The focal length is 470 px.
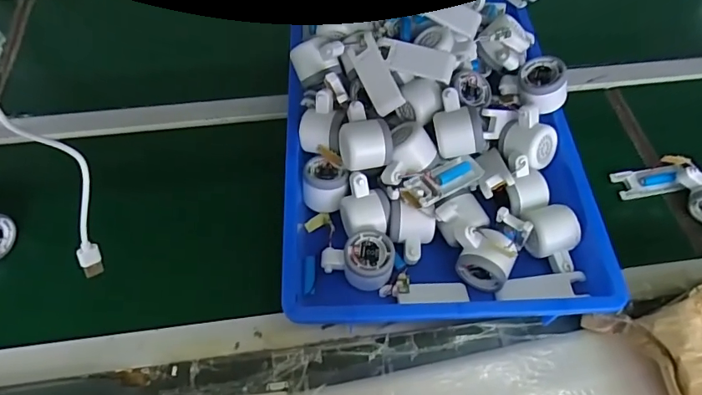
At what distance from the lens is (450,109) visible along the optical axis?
1.911ft

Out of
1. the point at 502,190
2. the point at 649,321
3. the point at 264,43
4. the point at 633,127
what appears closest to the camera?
the point at 649,321

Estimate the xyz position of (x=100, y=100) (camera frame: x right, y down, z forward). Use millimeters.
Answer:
(-434, -169, 822)

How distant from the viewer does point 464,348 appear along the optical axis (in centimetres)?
53.8

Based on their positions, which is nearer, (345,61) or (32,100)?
(345,61)

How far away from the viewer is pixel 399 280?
1.851 ft

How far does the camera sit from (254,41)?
0.89 metres

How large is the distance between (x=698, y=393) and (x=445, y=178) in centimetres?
32.9

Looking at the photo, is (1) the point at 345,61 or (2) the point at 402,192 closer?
(2) the point at 402,192

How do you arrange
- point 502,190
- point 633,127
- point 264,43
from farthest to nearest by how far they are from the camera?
point 264,43 > point 633,127 > point 502,190

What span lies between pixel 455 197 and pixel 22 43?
754 millimetres

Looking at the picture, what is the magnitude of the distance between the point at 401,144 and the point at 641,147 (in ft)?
1.27

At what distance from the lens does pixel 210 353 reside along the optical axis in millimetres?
530

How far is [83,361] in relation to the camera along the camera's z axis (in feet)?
1.72

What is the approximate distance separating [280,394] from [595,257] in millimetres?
382

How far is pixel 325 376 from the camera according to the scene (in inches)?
20.52

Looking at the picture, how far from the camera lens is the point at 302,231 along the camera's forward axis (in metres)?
0.60

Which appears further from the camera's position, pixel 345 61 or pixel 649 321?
pixel 345 61

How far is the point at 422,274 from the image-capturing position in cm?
57.6

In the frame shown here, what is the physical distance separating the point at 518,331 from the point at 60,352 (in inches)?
20.40

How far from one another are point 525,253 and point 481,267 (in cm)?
8.7

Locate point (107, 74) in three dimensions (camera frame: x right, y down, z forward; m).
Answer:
(-0.423, -0.214, 0.822)

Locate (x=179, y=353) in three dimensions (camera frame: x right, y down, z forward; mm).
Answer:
(-191, 173, 526)
